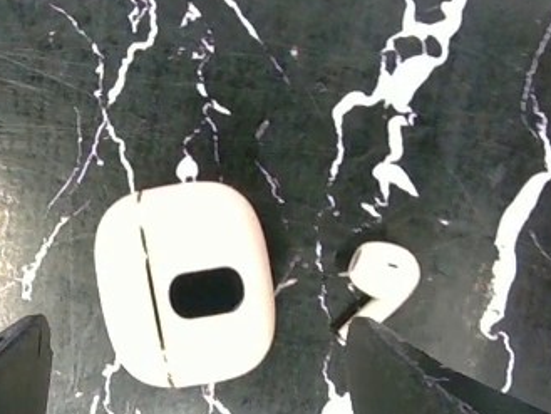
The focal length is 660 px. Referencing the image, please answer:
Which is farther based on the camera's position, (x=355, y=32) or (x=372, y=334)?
(x=355, y=32)

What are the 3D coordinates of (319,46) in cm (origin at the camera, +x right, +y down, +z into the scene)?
(1.1, -4.3, 18.2)

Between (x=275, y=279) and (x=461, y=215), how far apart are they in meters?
0.06

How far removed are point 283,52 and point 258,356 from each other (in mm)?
82

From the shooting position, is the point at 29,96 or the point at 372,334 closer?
the point at 372,334

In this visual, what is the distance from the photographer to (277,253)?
7.39 inches

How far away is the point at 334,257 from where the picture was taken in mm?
189

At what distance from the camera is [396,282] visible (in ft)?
0.58

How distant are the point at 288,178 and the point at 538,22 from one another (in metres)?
0.08

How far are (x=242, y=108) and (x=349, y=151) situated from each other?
32 mm

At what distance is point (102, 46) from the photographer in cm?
17.8

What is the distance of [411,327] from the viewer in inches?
7.59

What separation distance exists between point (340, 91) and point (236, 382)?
8.8 centimetres

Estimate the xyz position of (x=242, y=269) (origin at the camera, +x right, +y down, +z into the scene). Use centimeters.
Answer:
(-0.9, 1.6, 17.0)

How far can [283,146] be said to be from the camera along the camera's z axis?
184mm

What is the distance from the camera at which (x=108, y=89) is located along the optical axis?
17.9 cm

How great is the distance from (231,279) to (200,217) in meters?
0.02

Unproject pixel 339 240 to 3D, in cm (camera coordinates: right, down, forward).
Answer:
(1.8, 1.0, 18.8)

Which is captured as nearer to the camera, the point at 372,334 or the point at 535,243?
the point at 372,334

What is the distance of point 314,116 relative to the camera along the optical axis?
184 millimetres

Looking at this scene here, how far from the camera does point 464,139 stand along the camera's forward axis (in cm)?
18.8
